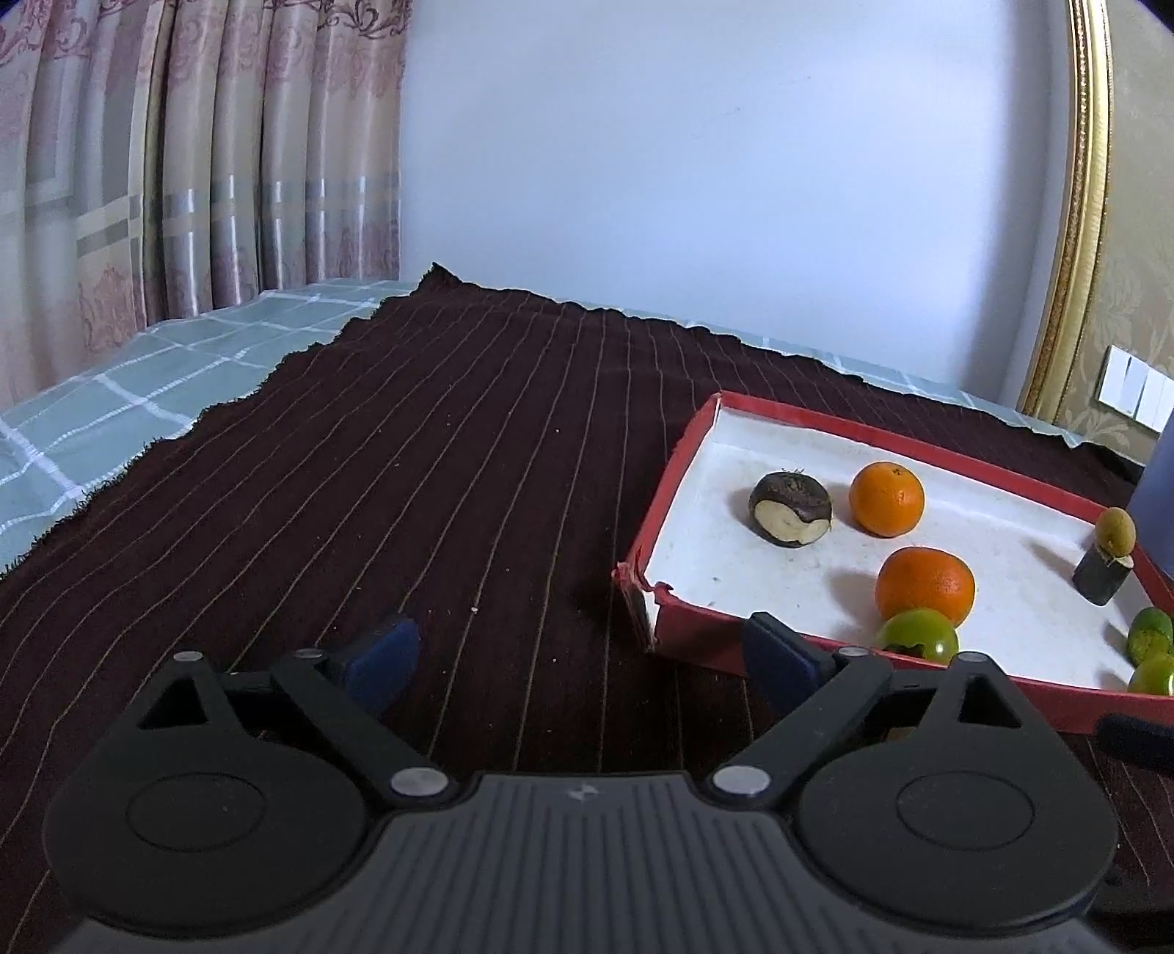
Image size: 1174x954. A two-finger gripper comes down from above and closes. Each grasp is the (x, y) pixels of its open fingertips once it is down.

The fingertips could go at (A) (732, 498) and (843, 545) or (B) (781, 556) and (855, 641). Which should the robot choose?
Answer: A

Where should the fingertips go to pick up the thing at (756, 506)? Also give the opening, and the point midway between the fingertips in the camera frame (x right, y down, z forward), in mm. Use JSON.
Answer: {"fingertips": [[728, 500], [845, 542]], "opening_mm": 63, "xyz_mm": [100, 17, 255]}

